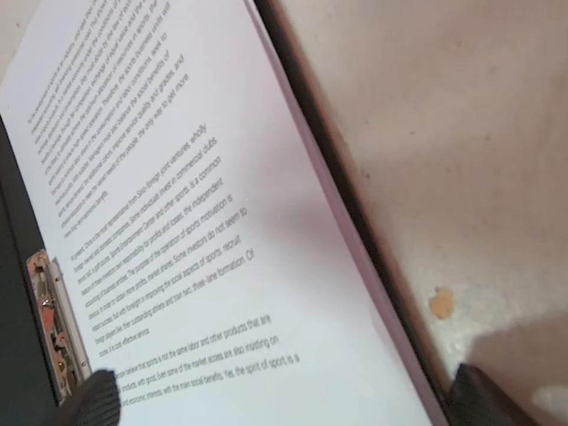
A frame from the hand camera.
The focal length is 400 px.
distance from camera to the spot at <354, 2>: 10.0 centimetres
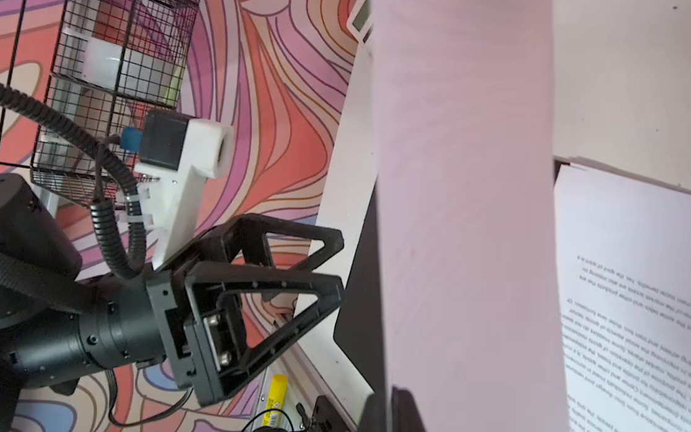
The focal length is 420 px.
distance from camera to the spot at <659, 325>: 27.0 centimetres
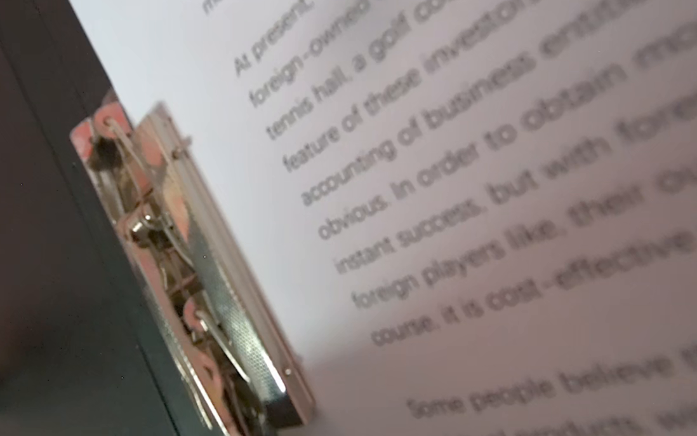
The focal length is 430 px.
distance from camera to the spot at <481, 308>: 7.6 centimetres
